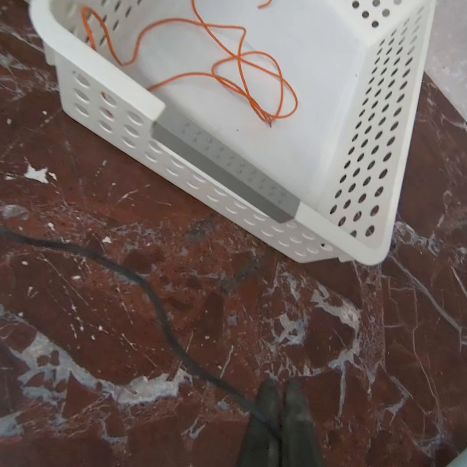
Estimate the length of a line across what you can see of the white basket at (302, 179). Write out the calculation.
True size ≈ 24.5 cm
Edge pixels: (34, 24), (418, 97)
Apparent size = √((418 − 34)² + (97 − 24)²) = 391 px
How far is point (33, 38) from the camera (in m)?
0.216
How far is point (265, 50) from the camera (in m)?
0.308
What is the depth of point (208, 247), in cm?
23.6
